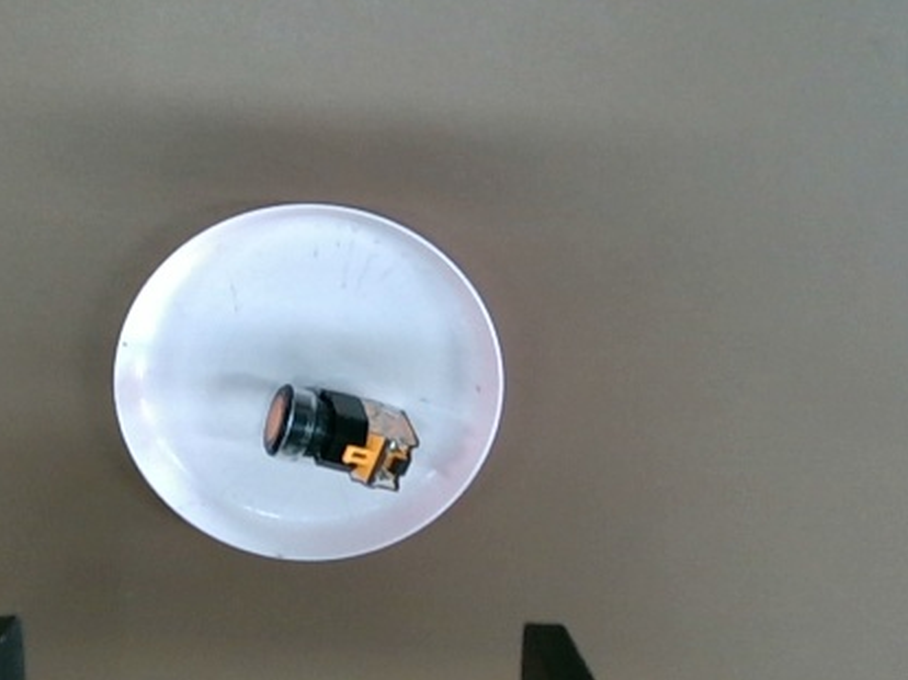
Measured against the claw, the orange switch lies right.
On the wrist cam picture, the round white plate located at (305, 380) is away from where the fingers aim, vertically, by 7 millimetres up.
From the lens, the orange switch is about 392 millimetres away.
